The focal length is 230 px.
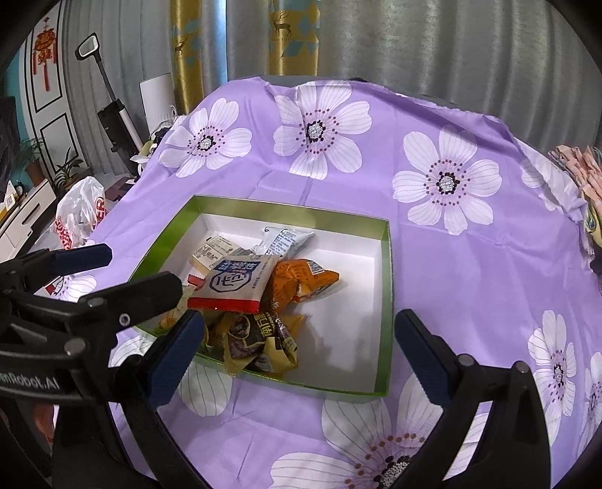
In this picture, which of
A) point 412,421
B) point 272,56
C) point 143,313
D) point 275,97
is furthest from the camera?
point 272,56

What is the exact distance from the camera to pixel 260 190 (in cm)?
42.3

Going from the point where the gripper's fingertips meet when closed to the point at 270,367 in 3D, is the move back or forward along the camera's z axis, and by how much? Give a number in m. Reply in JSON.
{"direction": "forward", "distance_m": 0.021}

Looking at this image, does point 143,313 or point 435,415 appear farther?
point 435,415

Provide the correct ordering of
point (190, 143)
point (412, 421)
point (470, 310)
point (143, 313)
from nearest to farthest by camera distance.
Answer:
1. point (143, 313)
2. point (412, 421)
3. point (470, 310)
4. point (190, 143)

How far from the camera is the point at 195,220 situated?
12.33 inches

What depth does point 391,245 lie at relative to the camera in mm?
237

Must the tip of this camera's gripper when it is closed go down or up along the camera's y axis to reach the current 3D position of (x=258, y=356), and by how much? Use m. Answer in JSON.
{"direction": "down", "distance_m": 0.045}

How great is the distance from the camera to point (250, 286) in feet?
0.629

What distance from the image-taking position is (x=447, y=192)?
39.5 centimetres

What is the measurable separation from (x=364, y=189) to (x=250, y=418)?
433 mm

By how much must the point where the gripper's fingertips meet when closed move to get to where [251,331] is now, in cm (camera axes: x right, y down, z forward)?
(-4.0, 2.9, 3.7)

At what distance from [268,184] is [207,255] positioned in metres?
0.207

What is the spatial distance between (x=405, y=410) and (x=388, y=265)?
15.9 centimetres

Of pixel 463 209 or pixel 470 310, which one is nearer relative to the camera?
pixel 470 310

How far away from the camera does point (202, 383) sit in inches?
7.68

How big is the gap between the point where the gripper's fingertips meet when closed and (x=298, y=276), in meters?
0.104

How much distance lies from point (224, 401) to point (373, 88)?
1.823ft

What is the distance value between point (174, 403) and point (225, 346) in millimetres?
122

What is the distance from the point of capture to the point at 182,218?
0.284 metres

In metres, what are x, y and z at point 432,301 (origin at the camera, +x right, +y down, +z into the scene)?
(0.171, 0.073, 0.262)

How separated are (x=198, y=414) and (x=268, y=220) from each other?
0.831 ft

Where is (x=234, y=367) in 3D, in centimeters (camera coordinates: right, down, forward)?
(-4.4, 7.9, 13.1)

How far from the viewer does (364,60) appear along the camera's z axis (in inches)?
24.57

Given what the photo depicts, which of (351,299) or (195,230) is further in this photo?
(195,230)

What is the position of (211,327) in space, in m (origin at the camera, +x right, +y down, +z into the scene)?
(-0.086, 0.077, 0.196)

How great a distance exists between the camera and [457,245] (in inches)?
12.85
